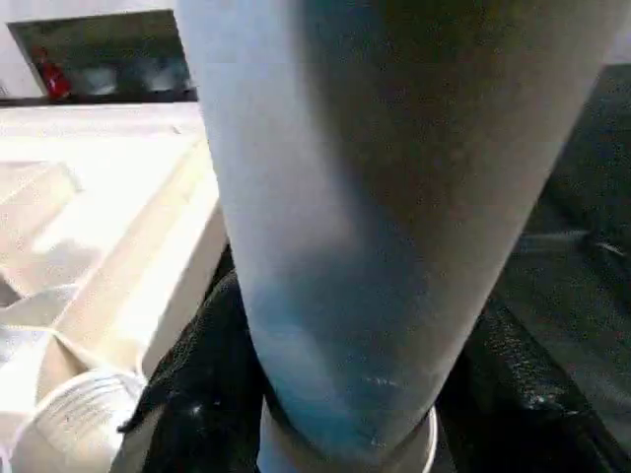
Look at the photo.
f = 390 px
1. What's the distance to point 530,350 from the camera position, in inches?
~2.8 in
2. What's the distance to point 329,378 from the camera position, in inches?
~2.7 in
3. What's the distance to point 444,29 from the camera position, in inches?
~1.3 in
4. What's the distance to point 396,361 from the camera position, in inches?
~2.5 in
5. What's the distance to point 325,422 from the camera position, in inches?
~3.0 in
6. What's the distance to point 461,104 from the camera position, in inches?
~1.5 in
